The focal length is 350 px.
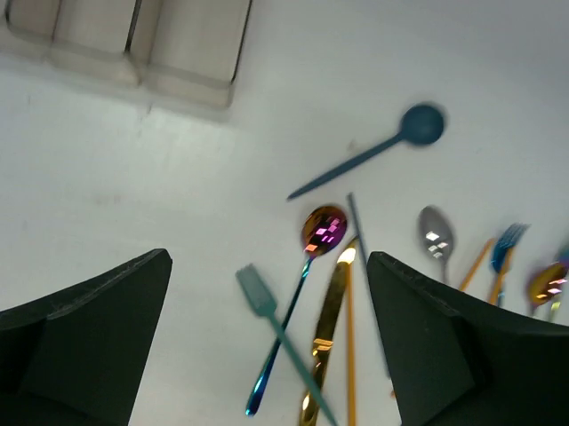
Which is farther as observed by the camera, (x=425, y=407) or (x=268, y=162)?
(x=268, y=162)

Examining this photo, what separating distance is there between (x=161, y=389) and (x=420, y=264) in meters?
0.273

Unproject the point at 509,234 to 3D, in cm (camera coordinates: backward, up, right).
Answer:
(-36.9, -1.7, 24.6)

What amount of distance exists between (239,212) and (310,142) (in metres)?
0.095

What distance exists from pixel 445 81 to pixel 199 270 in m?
0.314

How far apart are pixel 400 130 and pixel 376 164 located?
4.2 centimetres

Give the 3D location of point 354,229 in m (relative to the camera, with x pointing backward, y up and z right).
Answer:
(-0.338, -0.010, 0.071)

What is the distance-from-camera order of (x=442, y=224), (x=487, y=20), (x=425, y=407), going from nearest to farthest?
1. (x=425, y=407)
2. (x=442, y=224)
3. (x=487, y=20)

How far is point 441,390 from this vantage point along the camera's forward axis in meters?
0.082

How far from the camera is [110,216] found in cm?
29.8

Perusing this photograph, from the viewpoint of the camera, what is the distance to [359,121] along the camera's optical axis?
0.341 m

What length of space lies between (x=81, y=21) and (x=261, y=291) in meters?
0.281

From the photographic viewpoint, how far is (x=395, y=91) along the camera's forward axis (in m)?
0.348

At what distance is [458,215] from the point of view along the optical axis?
0.360 metres

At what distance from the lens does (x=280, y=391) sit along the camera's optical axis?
323 millimetres

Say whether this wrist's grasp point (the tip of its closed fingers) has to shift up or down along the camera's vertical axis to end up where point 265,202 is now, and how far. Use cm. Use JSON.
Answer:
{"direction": "up", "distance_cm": 3.2}

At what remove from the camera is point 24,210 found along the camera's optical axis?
0.286 m

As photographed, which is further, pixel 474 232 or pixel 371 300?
pixel 474 232

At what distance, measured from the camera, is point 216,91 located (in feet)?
1.033

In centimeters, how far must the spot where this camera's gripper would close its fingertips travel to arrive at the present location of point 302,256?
18.2

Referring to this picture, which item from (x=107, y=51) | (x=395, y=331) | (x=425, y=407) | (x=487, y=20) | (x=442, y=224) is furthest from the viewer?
(x=487, y=20)

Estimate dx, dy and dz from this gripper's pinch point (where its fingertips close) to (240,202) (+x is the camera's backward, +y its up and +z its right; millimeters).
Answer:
(-169, 32, -31)

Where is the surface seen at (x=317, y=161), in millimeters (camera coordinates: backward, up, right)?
(-333, 55, 35)

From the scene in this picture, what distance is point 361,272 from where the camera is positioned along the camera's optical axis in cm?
33.9

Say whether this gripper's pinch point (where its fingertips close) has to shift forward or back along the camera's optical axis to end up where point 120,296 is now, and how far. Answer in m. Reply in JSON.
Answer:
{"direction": "back", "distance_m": 0.044}

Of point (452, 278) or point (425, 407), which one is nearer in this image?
point (425, 407)

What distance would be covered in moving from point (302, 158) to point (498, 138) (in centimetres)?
21.9
